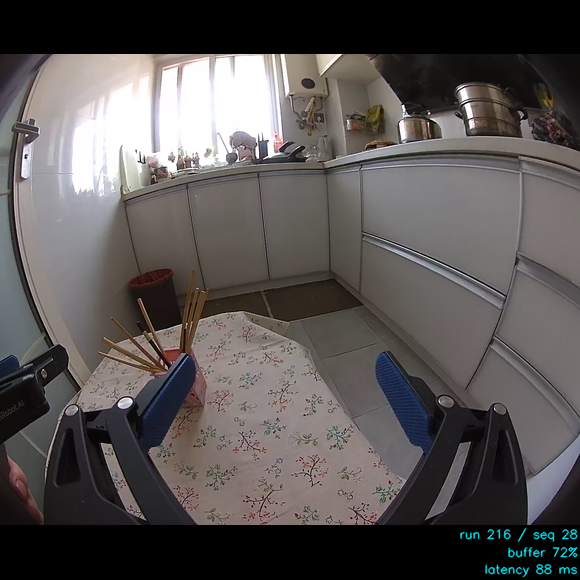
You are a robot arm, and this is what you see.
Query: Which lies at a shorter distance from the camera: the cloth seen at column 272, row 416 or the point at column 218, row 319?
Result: cloth seen at column 272, row 416
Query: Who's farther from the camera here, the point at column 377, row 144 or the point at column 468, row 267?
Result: point at column 377, row 144
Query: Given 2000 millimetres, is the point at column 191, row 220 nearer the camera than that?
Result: Yes.
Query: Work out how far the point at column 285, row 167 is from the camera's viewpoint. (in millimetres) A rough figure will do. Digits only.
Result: 1111
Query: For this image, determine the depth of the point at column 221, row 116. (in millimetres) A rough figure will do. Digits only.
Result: 1381
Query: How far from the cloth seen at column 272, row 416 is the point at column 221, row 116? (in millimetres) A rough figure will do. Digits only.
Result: 2053
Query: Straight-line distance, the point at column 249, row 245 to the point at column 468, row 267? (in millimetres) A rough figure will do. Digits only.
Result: 1093
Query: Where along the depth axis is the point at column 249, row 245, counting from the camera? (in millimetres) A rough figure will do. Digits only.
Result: 1261
